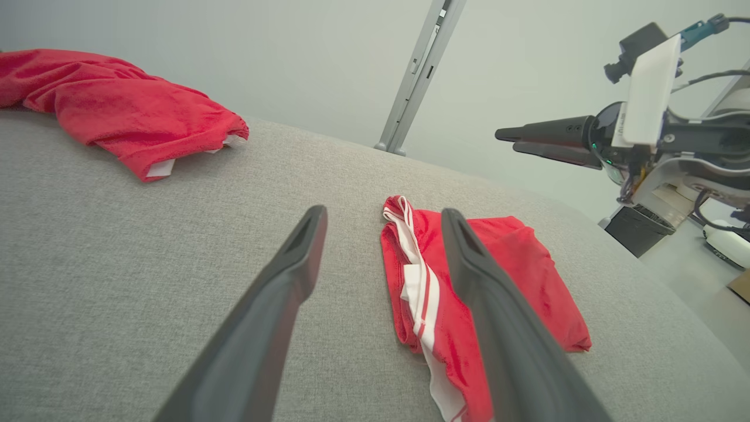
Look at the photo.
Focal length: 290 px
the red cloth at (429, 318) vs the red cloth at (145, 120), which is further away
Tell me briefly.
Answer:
The red cloth at (145, 120) is the farther one.
